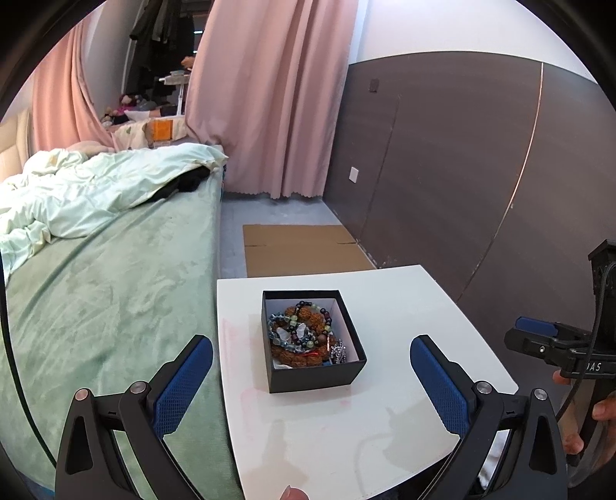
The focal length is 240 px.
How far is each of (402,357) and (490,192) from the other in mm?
665

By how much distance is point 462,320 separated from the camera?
38.4 centimetres

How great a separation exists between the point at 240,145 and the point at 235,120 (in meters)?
0.188

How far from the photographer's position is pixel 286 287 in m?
0.397

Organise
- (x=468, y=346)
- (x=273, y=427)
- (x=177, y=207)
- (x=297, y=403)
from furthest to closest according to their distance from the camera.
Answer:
(x=177, y=207) → (x=468, y=346) → (x=297, y=403) → (x=273, y=427)

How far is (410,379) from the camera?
0.283 meters

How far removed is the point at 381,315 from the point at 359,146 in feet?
4.220

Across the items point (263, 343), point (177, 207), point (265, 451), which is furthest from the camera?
point (177, 207)

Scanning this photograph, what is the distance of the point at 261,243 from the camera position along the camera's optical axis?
129.2 centimetres

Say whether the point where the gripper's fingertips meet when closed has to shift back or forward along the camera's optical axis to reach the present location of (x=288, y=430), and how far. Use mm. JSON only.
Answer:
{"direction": "forward", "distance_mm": 81}

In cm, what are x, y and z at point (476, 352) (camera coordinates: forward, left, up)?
(32.3, -29.5, -15.1)

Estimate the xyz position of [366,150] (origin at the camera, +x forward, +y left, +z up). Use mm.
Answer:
(1264, -336, 697)

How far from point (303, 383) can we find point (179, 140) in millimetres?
1495

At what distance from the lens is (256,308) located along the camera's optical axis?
34.7cm

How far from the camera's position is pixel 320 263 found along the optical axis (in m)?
1.219

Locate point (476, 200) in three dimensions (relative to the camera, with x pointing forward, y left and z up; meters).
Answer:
(0.654, -0.580, 0.232)

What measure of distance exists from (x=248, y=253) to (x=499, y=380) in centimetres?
115.8

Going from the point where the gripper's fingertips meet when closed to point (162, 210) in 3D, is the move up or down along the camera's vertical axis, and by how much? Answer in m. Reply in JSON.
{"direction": "up", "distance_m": 0.193}

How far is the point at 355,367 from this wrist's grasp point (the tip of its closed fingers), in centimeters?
14.3

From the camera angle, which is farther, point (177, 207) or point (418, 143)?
point (418, 143)

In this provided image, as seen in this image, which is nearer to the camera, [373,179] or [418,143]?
[418,143]

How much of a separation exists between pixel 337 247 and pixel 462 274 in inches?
29.94

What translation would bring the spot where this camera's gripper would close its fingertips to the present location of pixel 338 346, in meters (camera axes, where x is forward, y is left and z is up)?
(0.146, -0.035, -0.062)

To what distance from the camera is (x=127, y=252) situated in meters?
0.386

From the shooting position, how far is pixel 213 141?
4.253 feet

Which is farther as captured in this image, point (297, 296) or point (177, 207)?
point (177, 207)

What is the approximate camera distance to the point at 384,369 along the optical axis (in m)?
0.295
